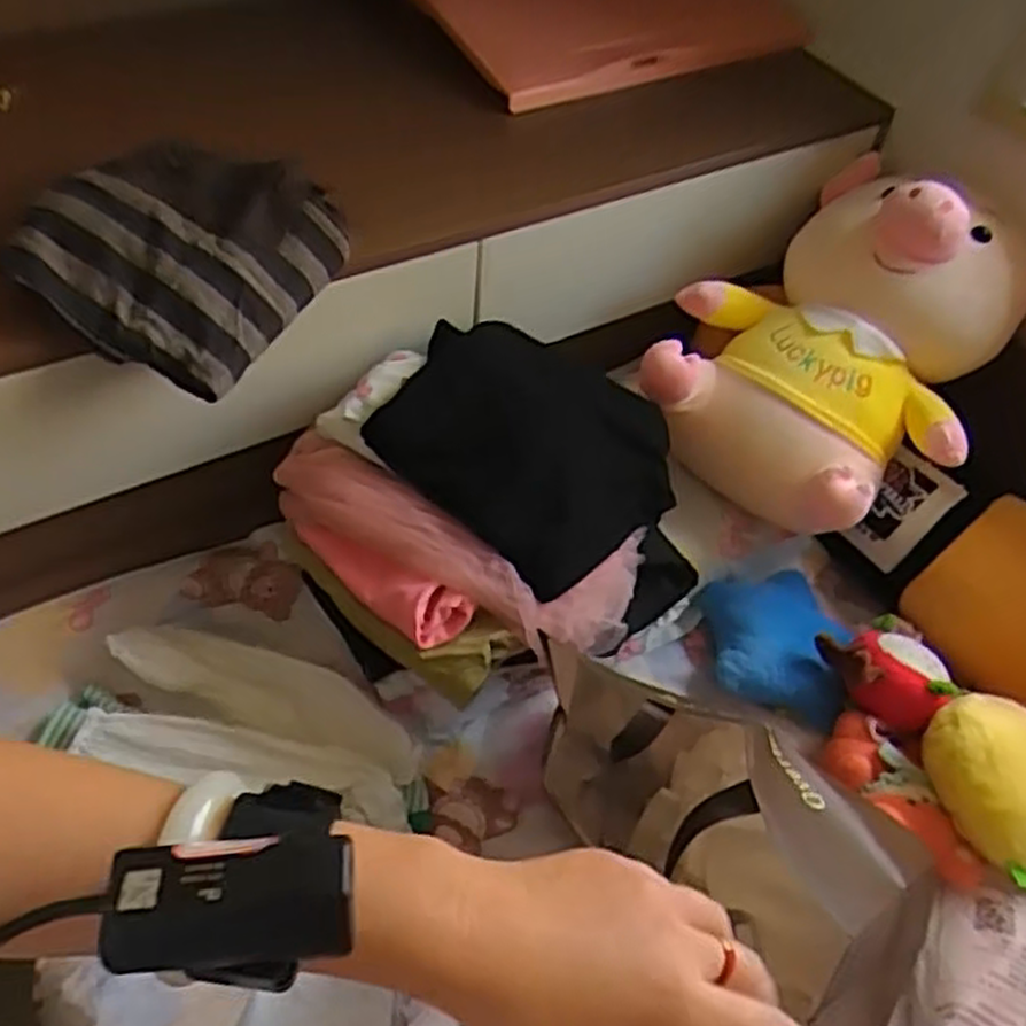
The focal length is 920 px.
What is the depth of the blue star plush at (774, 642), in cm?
101.5
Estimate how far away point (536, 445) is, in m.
0.840
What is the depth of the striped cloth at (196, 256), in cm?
80.8
